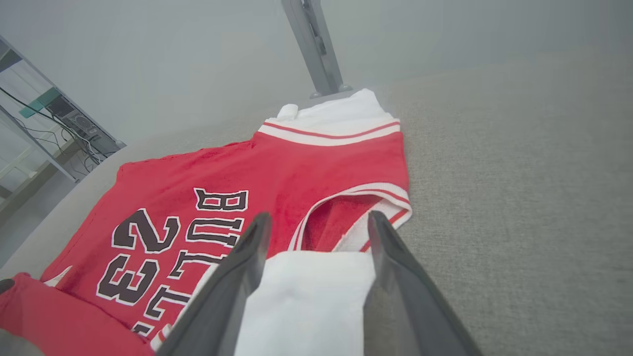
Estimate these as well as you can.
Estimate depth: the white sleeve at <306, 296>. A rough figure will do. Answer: I'd estimate 5 inches.
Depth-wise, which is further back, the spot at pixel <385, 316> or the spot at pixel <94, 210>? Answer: the spot at pixel <94, 210>
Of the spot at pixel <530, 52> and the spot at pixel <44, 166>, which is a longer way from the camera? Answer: The more distant is the spot at pixel <44, 166>.
